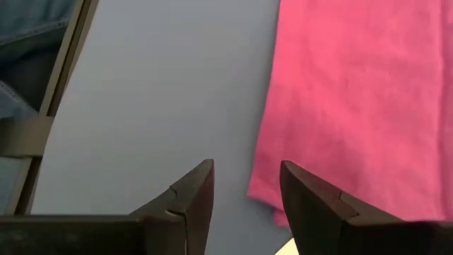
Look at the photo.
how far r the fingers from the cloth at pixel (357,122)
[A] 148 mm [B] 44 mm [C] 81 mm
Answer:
[C] 81 mm
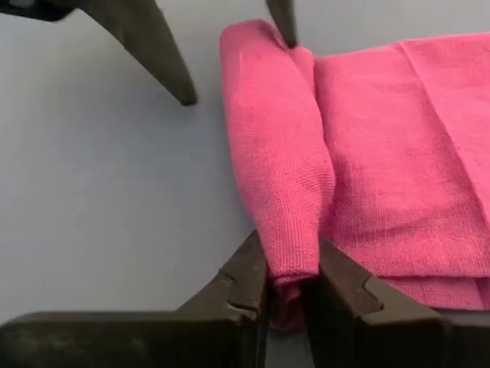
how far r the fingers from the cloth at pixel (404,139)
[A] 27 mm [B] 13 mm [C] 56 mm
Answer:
[C] 56 mm
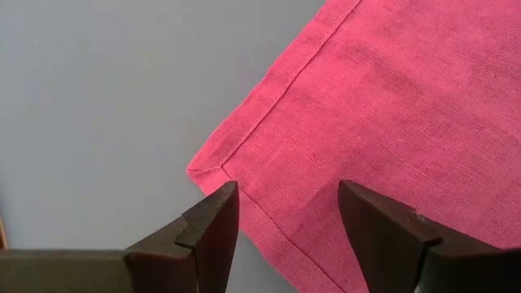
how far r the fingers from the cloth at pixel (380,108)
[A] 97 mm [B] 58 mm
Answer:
[B] 58 mm
